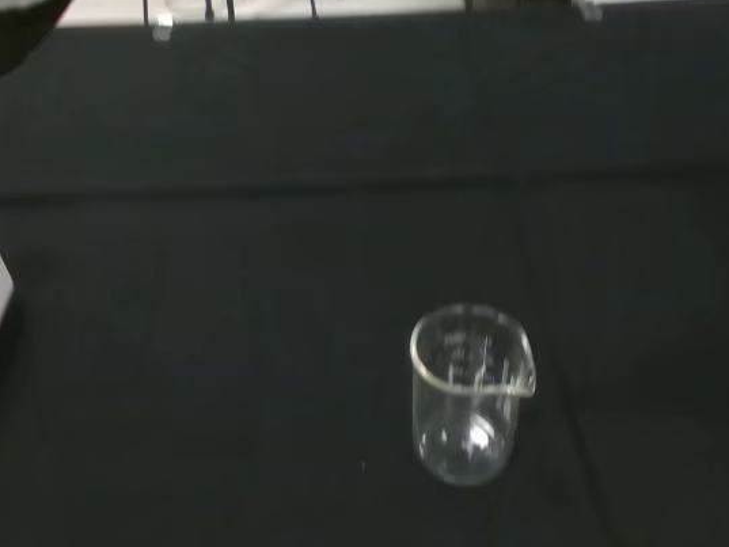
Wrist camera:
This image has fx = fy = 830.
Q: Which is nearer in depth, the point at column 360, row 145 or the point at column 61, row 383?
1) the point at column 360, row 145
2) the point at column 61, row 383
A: 2
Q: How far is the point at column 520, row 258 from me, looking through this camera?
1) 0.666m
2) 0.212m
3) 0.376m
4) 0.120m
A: 1
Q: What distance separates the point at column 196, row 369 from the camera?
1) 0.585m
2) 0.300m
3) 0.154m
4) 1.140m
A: 1
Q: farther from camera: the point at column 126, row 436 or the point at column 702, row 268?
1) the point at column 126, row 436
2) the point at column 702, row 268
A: 2
